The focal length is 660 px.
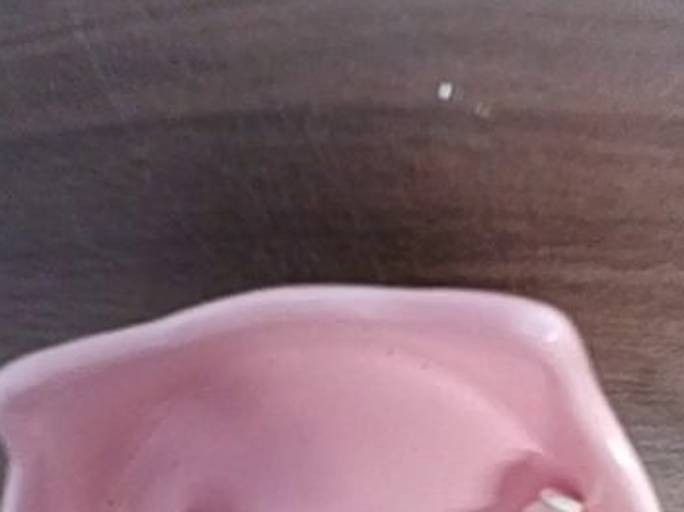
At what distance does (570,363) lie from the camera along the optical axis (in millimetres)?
81

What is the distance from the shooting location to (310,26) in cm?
15.1

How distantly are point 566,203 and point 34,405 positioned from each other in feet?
0.375

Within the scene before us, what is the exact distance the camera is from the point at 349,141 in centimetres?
14.7

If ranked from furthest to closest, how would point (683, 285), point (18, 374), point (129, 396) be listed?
point (683, 285) → point (129, 396) → point (18, 374)

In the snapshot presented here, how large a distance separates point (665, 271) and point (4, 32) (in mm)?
179

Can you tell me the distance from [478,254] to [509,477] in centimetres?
4.8

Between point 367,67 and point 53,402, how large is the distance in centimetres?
10.0

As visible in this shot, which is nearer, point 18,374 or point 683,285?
point 18,374

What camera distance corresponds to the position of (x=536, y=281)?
0.139 metres

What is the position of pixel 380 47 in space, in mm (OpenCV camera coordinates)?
(9, -49, 149)

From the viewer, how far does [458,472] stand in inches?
4.96

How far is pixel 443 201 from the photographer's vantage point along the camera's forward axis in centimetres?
14.3

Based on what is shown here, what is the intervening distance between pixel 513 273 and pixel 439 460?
0.142 ft

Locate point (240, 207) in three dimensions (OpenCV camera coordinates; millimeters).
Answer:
(-23, -11, 147)

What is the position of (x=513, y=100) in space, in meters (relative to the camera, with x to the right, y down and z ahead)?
(0.039, -0.036, 0.145)

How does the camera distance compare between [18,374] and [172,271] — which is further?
[172,271]

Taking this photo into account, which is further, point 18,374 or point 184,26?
point 184,26

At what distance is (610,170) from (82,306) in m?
0.126

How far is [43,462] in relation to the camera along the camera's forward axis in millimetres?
101

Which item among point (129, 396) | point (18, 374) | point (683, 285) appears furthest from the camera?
point (683, 285)

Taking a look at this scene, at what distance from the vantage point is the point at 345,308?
0.100 meters

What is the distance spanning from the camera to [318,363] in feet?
0.424
